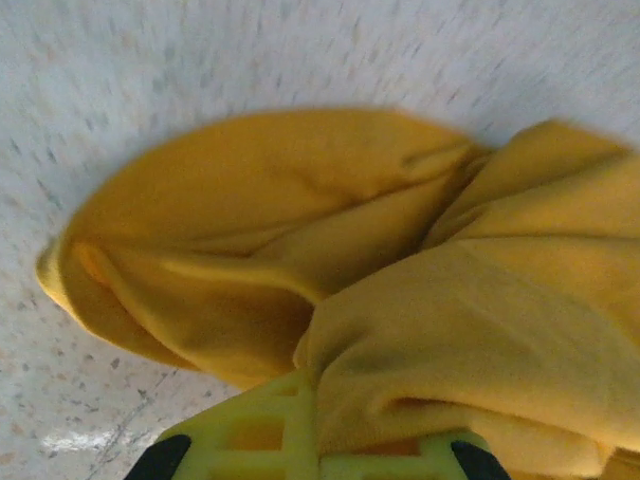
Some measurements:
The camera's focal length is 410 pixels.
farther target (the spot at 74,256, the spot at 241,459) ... The spot at 74,256
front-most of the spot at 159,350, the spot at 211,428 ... The spot at 211,428
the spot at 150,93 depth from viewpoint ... 13.6 centimeters
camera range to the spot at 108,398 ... 14.2 centimeters
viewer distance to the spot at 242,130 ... 15.1 centimeters
